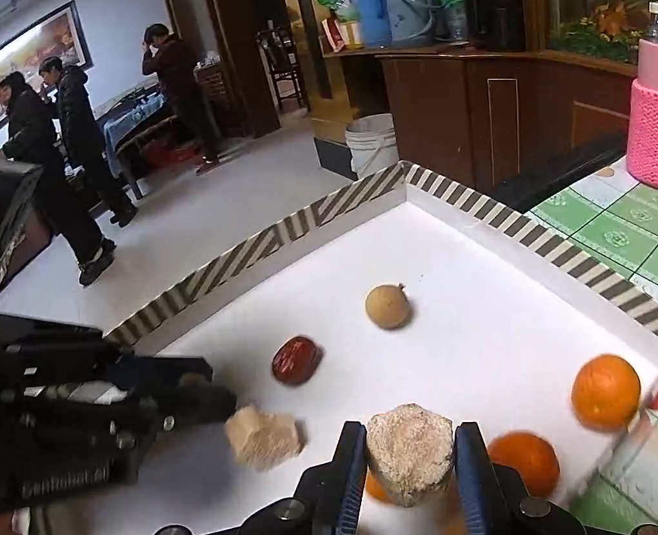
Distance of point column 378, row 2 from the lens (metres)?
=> about 1.308 metres
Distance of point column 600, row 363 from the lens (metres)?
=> about 0.136 metres
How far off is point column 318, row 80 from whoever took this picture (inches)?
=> about 80.0 inches
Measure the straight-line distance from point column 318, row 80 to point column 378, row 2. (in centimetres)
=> about 75.8 centimetres
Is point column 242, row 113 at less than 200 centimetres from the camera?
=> no
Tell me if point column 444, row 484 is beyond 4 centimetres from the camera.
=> yes
